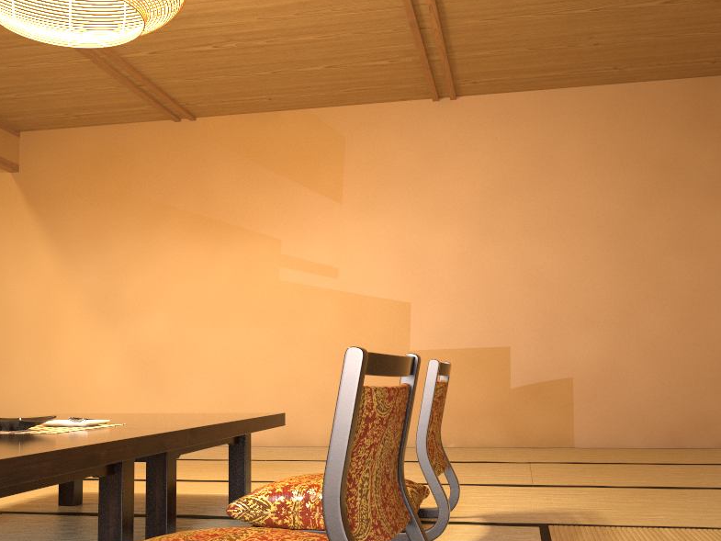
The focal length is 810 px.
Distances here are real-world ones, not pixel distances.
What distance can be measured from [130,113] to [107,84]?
2.04 ft

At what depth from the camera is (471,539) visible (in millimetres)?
2448

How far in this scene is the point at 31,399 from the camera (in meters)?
6.27

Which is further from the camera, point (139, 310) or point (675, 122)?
point (139, 310)

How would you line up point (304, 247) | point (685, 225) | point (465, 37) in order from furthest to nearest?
point (304, 247), point (685, 225), point (465, 37)

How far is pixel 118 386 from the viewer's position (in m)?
6.15

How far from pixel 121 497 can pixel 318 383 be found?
12.4 ft

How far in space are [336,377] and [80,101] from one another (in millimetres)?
2717

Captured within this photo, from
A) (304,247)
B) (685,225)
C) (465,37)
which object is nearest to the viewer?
(465,37)

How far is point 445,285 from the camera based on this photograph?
19.0 ft

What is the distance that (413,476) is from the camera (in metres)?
4.02

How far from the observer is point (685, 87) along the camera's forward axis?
565cm

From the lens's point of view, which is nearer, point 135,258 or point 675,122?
point 675,122

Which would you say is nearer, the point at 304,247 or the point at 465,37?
the point at 465,37

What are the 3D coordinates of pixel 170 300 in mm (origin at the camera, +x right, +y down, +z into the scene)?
(-1445, 231, 6161)

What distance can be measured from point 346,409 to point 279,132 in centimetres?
502

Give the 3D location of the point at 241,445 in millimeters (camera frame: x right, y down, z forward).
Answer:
(-455, 668, 3071)

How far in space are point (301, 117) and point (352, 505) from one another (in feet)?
16.4

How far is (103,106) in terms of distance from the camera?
6.00 meters

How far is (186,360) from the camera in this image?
6075 millimetres

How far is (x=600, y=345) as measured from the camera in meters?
5.54

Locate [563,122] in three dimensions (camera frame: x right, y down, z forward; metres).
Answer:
(1.42, -1.03, 5.77)

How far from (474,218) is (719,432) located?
7.07 ft
